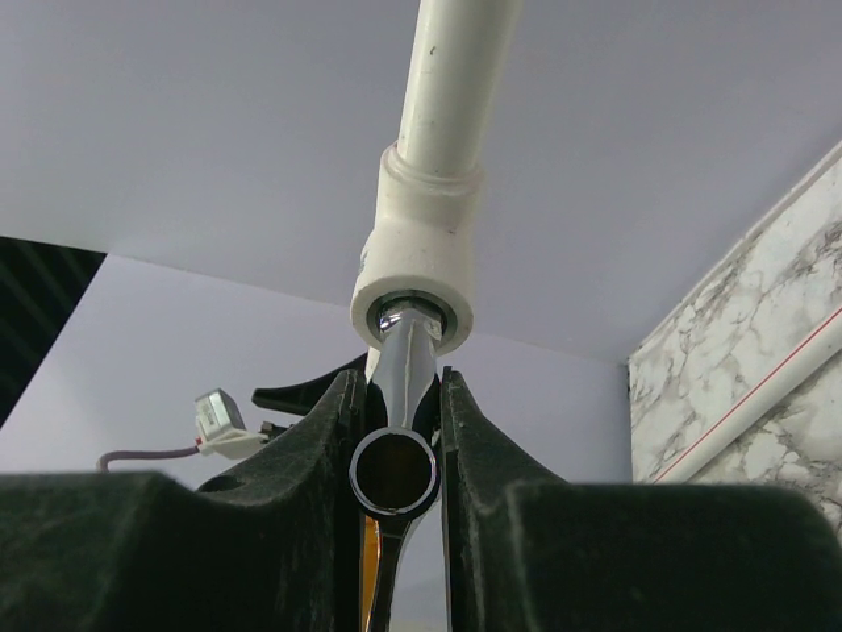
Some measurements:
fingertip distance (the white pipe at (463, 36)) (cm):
9
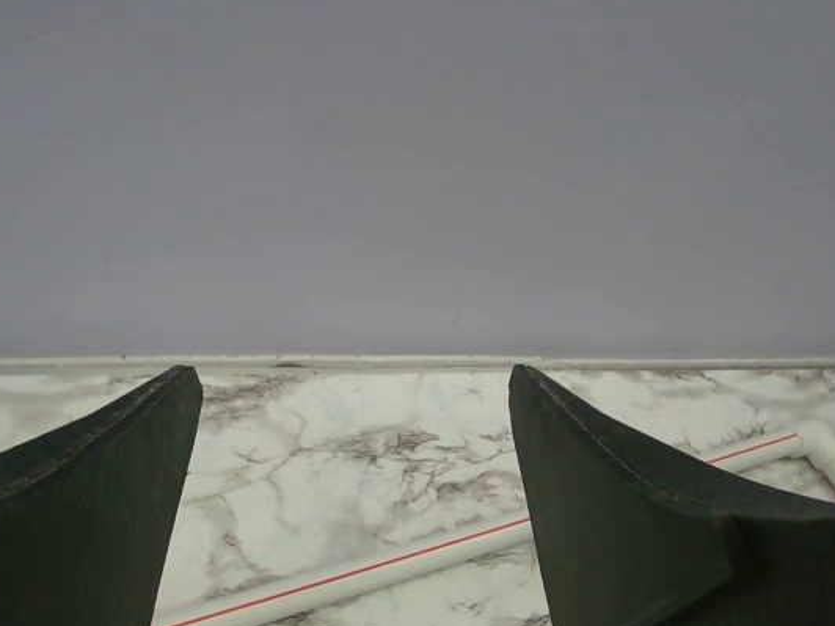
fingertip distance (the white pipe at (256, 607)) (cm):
37
